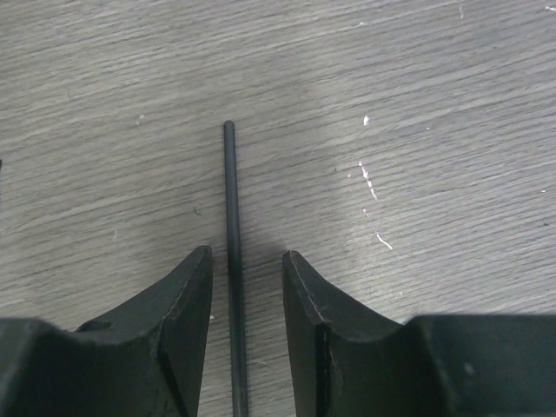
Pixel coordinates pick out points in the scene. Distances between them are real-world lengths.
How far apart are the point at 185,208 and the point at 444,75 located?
0.402ft

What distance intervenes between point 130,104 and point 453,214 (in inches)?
5.58

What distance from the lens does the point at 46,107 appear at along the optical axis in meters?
0.148

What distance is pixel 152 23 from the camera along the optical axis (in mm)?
153

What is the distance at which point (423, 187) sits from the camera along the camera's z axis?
16.1 cm

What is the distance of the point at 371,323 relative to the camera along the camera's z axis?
0.250 ft

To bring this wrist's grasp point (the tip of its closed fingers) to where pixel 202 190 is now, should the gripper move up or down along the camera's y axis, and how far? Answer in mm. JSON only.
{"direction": "up", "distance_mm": 27}

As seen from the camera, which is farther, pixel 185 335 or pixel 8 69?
pixel 8 69

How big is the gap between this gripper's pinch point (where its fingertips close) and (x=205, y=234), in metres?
0.019

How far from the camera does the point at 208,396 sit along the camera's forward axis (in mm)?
149

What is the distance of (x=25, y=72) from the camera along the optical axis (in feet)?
0.483

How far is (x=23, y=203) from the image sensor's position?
0.145 metres

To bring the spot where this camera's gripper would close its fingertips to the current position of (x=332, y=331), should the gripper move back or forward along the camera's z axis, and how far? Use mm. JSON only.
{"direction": "back", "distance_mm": 80}

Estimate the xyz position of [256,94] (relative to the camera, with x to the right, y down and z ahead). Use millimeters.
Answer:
(-9, -47, 156)

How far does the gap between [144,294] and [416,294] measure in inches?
4.44

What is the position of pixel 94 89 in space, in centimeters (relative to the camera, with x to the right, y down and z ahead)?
(-7.6, -4.9, 15.0)

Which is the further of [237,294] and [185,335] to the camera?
[237,294]

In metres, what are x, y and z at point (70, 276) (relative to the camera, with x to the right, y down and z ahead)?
(-0.084, 0.028, 0.146)

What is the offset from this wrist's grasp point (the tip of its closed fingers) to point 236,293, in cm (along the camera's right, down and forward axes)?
(-0.4, 1.4, 0.2)

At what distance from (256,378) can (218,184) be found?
0.264 feet

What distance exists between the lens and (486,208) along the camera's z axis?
0.163 m

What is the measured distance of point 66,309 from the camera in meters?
0.145

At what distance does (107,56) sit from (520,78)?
175mm

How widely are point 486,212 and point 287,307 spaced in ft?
0.330
